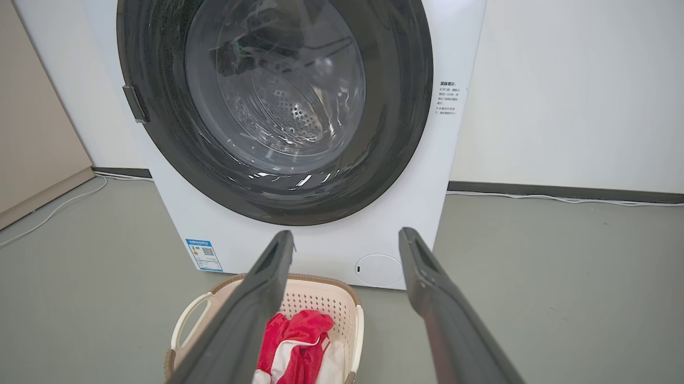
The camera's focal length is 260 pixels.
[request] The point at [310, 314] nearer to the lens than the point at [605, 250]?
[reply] Yes
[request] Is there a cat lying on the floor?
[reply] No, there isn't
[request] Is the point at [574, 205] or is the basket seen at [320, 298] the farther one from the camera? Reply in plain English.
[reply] Depth comparison of the point at [574, 205] and the basket seen at [320, 298]: the farther is the point at [574, 205].
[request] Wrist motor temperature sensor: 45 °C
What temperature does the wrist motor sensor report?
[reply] The wrist motor sensor reports 45 °C.
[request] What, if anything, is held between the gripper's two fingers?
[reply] The gripper isn't holding anything.
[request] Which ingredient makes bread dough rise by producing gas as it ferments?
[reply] Yeast
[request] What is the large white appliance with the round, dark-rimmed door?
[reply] A front-loading washing machine
